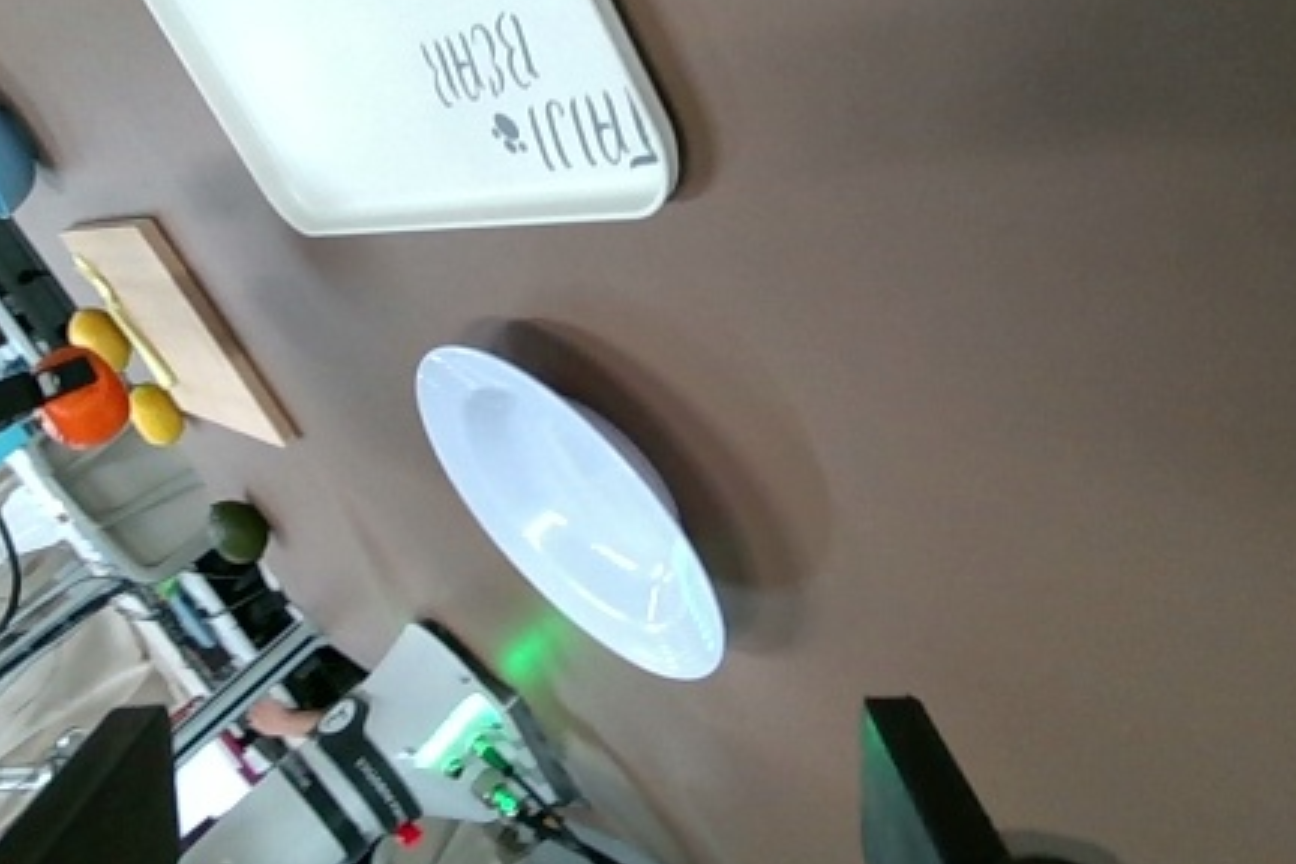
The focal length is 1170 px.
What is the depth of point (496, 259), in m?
0.569
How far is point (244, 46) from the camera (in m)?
0.624
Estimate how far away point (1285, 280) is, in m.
0.276
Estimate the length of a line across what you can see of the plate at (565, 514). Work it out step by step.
Physical size ≈ 21.3 cm
Edges: (440, 348), (709, 670)
Size in the image = √((709 − 440)² + (670 − 348)²) = 420 px
